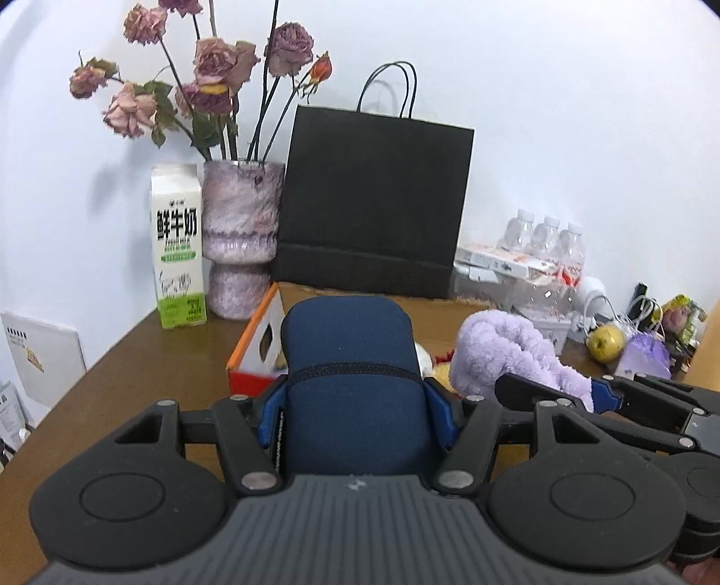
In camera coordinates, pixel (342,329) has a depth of 15.4 cm.
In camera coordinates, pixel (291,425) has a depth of 11.9 cm.
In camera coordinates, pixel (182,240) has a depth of 40.8 cm.
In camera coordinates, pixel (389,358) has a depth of 14.0 cm.
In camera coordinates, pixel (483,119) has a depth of 49.7 cm.
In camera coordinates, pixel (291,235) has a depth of 45.7 cm.
